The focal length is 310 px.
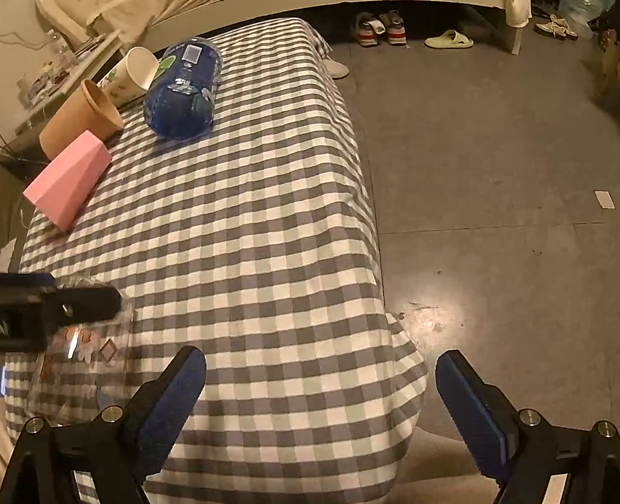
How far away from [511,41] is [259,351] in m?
1.663

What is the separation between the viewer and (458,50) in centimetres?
108.4

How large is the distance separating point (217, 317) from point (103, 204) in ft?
0.624

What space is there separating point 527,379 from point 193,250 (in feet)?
2.330

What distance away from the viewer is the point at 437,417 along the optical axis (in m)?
0.545

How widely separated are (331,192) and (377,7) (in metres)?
1.464

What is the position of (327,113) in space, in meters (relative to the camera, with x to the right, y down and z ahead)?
(0.015, -0.121, 0.253)

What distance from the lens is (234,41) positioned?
360mm

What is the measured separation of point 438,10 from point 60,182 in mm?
1712

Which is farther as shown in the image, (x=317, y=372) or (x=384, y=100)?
(x=384, y=100)

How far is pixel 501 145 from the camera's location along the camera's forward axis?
2.665 ft

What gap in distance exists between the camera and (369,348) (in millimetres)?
157

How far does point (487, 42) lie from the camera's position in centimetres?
110.8

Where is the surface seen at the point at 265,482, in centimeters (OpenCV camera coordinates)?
(-2.6, 12.4, 13.4)

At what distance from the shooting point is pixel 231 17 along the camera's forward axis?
1.007 m

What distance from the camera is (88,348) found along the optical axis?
19.1 cm

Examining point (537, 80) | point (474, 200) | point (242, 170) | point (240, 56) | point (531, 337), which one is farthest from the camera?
point (537, 80)

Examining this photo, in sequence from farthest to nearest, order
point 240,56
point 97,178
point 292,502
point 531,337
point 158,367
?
point 531,337
point 240,56
point 97,178
point 158,367
point 292,502

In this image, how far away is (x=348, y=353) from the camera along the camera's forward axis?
0.518ft

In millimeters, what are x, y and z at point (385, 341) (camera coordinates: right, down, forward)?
(41, 49, 162)

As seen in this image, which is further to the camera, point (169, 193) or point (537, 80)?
point (537, 80)

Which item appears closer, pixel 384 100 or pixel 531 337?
pixel 531 337

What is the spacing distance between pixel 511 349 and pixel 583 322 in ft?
0.794
